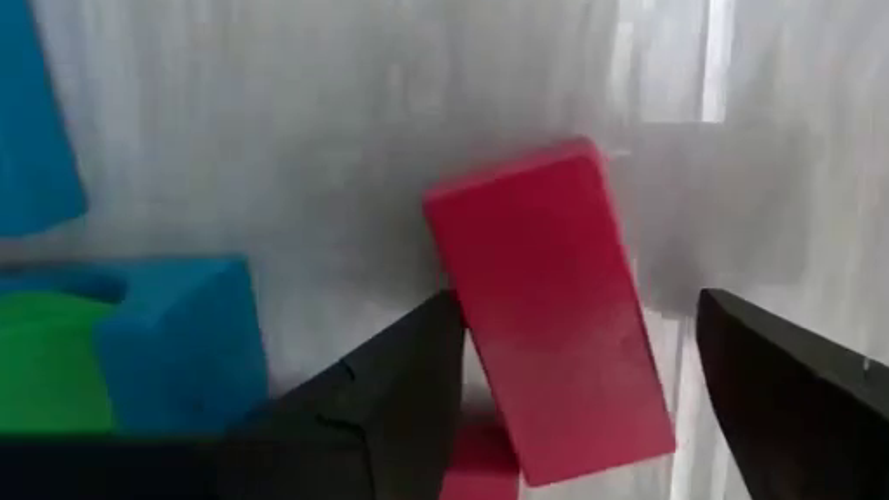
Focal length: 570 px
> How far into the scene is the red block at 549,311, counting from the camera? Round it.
Depth: 10 cm.
